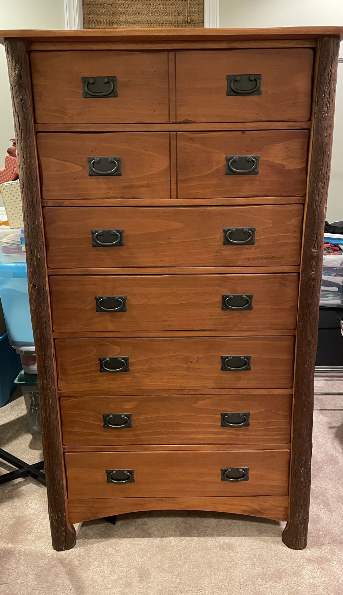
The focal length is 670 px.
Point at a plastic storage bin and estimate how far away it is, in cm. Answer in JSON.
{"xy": [30, 399], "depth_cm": 268.0}
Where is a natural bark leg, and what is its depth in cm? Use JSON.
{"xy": [40, 296], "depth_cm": 193.9}
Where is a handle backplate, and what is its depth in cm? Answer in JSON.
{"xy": [99, 87], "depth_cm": 180.0}
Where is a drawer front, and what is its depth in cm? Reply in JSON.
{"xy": [174, 237], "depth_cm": 190.9}
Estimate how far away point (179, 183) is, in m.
1.872
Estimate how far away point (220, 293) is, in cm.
195.7
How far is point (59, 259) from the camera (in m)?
1.933
